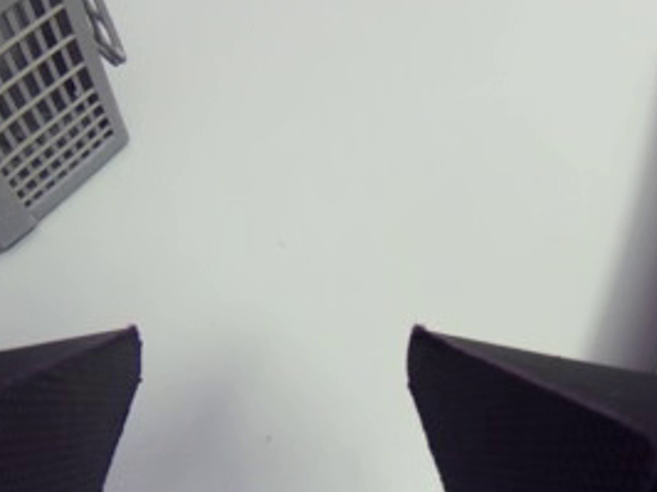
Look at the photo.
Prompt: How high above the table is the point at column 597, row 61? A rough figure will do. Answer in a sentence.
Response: The point at column 597, row 61 is 0 centimetres above the table.

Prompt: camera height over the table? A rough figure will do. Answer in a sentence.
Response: The lens's height over the table is 21 centimetres.

